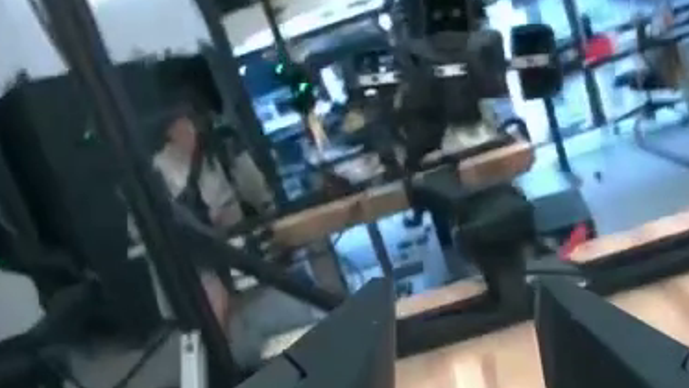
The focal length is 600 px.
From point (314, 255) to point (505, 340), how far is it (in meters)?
1.260

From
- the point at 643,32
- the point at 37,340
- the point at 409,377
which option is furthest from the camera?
the point at 643,32

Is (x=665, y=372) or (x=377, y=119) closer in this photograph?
(x=665, y=372)

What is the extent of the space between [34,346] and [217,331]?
0.817 feet

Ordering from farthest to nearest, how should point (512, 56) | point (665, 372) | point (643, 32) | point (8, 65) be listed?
1. point (643, 32)
2. point (8, 65)
3. point (512, 56)
4. point (665, 372)

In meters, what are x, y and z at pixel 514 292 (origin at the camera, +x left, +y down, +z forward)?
(-0.199, 0.115, 0.682)

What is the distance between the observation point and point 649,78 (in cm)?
440.7

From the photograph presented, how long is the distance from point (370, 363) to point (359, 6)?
4992mm

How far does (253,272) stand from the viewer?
2.313 ft

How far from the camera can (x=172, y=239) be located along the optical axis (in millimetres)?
703

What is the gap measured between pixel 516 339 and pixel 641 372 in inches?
24.39

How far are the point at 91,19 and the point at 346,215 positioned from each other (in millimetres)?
1197

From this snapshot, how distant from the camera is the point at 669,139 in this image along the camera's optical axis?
427.6 centimetres

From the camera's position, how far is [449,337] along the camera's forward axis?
0.697 metres

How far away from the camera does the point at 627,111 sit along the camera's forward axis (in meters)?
4.600

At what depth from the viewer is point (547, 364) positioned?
0.319 ft

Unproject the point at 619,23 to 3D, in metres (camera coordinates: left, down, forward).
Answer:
(-2.079, -1.297, 4.329)

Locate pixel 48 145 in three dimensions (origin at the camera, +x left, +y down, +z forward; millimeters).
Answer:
(1643, -273, 3604)

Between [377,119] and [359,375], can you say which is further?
[377,119]

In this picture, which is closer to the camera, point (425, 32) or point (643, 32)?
point (425, 32)

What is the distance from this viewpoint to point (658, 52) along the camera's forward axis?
4.211 m

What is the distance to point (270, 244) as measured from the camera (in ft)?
6.133

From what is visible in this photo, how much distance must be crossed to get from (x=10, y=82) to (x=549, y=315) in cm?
421.5
